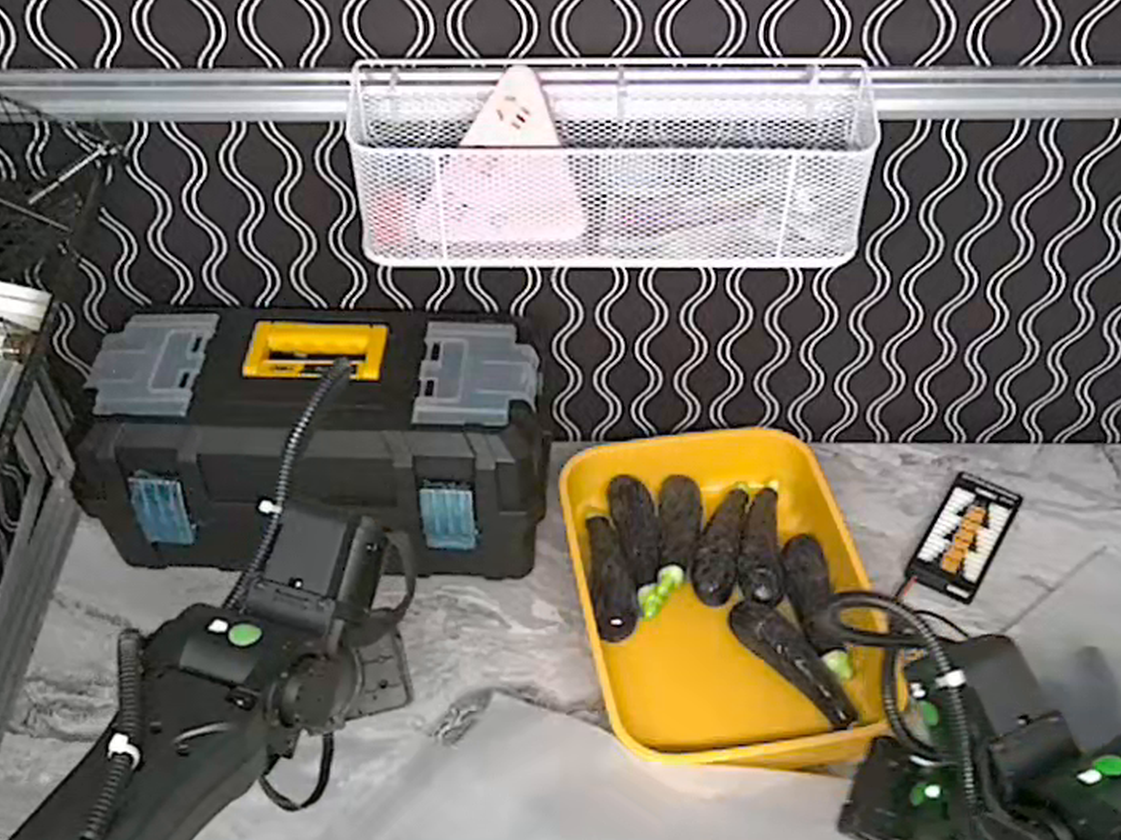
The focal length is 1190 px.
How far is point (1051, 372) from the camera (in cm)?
119.4
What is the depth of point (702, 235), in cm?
91.7
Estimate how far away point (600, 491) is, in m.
1.155
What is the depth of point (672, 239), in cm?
91.8
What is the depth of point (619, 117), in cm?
94.6
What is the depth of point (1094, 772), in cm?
60.3
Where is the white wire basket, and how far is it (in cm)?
(506, 161), 93.7 cm
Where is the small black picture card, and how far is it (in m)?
(963, 541), 1.132 m
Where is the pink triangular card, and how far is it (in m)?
(511, 180), 0.880 m
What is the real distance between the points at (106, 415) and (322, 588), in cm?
47.2
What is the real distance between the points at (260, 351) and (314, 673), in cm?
54.0
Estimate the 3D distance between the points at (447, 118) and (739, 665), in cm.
52.3
